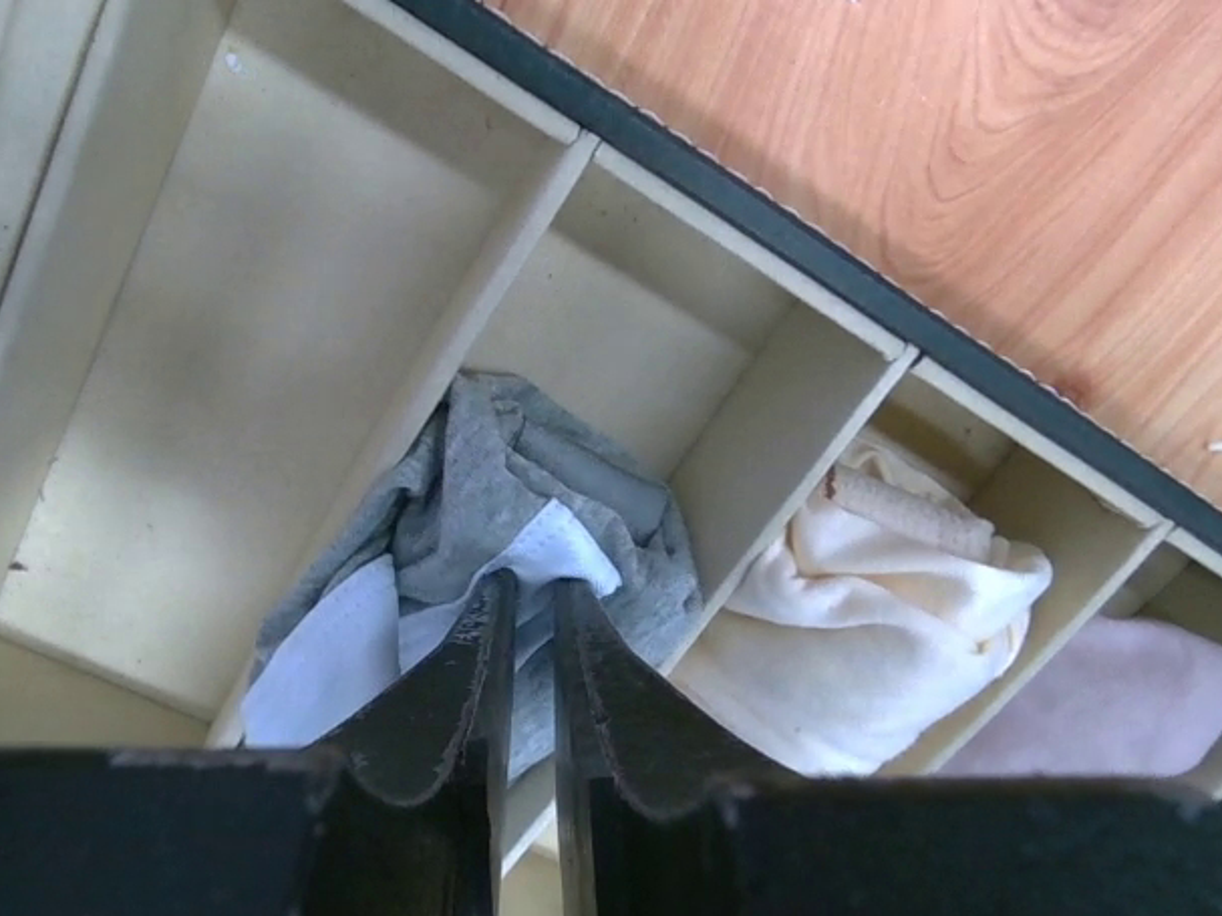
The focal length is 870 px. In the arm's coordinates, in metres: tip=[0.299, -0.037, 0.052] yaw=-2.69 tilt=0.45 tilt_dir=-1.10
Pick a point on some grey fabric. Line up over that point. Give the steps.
Grey fabric: pixel (506, 453)
Going straight down, the gripper lands at: (537, 490)
Offset right in the image ≈ -0.005 m
Offset up in the image ≈ 0.027 m
Image right, in the arm's axes = (cos(yaw), sin(yaw)) = (cos(-2.69), sin(-2.69)) = (-0.900, -0.436)
Image up, in the arm's axes = (-sin(yaw), cos(yaw)) = (0.436, -0.900)
Move = offset right × image right + offset up × image up = -0.005 × (-0.900, -0.436) + 0.027 × (0.436, -0.900) = (0.016, -0.022) m
Target = tip + move = (0.299, -0.037) + (0.016, -0.022) = (0.315, -0.059) m
Length of the move = √(0.016² + (-0.022)²) = 0.027 m
Lined up before moving (within 0.02 m)? 0.027 ≥ 0.02, so no
